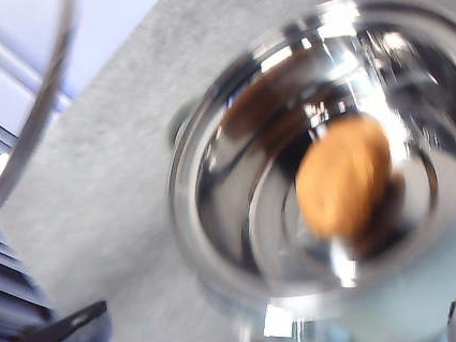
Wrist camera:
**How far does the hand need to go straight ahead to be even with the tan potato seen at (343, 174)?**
21.7 centimeters

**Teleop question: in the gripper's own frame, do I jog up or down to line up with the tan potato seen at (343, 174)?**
Down

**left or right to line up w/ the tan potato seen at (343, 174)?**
Right

